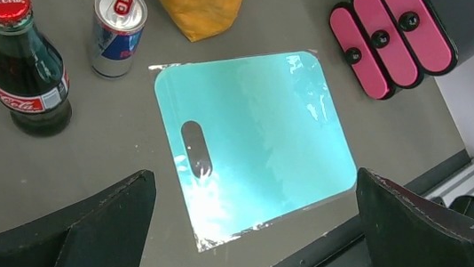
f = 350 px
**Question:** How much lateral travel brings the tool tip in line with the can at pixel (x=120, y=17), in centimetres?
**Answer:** 13.7 centimetres left

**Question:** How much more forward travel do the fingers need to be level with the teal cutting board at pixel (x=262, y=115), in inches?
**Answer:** 11.5 inches

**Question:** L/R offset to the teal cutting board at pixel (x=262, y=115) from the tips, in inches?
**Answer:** 0.5 inches right

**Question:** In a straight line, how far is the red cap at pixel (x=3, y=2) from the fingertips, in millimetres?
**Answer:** 184 millimetres

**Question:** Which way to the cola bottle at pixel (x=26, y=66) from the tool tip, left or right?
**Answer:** left

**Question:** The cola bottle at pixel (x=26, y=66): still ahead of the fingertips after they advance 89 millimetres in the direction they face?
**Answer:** yes

